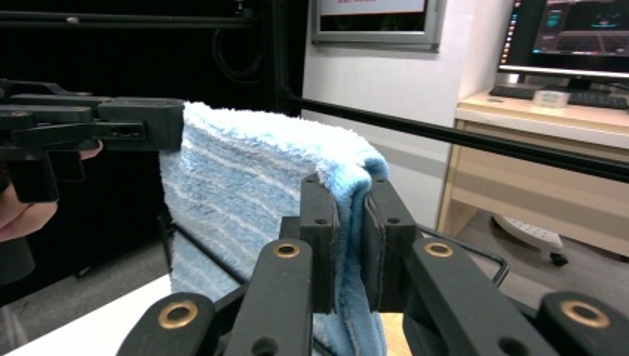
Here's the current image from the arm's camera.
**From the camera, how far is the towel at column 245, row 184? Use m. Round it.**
0.15 m.

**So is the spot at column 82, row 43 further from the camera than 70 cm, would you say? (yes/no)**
Yes.

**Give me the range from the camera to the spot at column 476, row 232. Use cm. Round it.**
172 cm.

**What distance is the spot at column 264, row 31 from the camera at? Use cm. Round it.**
134 cm.

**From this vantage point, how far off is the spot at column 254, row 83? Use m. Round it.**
1.50 m.

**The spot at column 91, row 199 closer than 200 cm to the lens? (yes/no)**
Yes.

